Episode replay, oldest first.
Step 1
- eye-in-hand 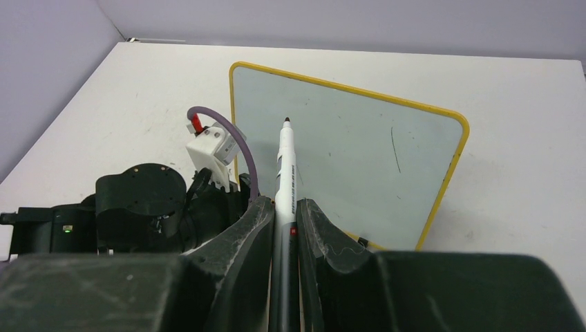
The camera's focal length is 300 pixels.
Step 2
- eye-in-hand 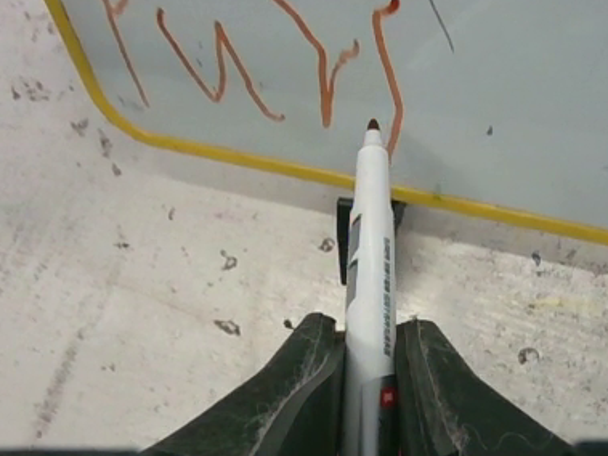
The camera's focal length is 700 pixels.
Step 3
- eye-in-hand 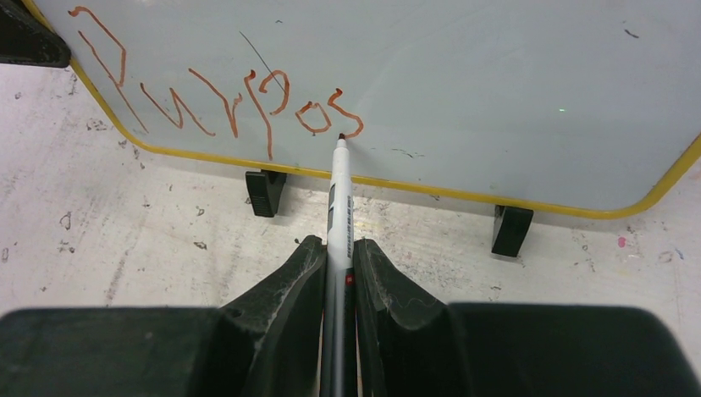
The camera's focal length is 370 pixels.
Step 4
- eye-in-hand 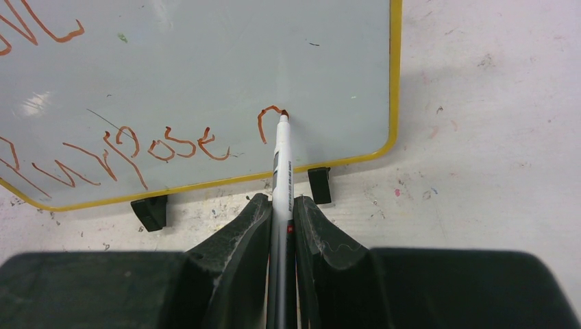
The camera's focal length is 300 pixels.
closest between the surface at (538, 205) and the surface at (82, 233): the surface at (538, 205)
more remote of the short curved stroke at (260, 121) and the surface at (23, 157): the surface at (23, 157)
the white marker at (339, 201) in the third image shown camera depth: 15 centimeters
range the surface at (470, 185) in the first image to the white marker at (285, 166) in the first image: 42 centimeters
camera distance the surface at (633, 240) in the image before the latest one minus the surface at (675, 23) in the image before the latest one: 8 centimeters
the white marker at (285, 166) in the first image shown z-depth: 15 centimeters
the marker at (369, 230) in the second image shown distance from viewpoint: 15 centimeters
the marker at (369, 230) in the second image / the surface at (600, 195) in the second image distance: 7 centimeters
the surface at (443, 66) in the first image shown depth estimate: 60 centimeters
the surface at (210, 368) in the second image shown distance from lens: 24 centimeters
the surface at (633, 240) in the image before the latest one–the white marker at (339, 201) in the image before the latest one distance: 16 centimeters
